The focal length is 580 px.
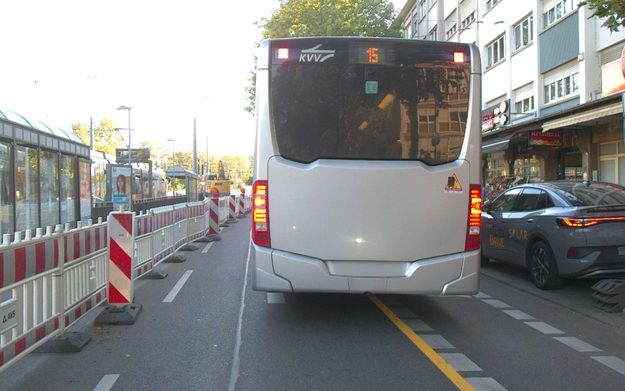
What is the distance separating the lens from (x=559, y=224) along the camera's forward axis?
27.9ft

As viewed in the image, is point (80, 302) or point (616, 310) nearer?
point (80, 302)

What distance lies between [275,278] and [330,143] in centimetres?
148

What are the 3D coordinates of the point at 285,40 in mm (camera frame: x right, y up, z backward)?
(-284, 1563, -6043)

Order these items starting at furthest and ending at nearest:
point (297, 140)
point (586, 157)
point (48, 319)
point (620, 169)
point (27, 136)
point (586, 157) > point (620, 169) > point (27, 136) > point (297, 140) > point (48, 319)

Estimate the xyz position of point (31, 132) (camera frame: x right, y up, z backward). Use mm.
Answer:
(-5752, 1232, -11781)

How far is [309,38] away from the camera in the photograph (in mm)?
6120

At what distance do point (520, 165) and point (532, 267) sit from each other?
17.2 meters

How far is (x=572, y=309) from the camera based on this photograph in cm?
757

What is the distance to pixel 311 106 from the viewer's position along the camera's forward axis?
6.07m

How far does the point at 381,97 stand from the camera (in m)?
6.04

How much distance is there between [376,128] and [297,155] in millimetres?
885

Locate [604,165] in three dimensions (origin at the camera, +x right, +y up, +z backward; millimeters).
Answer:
(9692, 958, -19012)

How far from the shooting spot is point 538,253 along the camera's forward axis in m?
9.15

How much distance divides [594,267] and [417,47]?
14.0 ft

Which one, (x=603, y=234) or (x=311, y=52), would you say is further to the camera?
(x=603, y=234)

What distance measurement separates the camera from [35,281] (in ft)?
15.8

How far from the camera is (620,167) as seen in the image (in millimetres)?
18135

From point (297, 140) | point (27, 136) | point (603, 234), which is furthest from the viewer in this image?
point (27, 136)

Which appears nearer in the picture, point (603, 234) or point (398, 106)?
point (398, 106)

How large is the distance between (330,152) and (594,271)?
4.51m

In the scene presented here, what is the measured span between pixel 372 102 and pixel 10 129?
7.83m

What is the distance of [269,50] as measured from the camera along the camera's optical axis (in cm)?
605
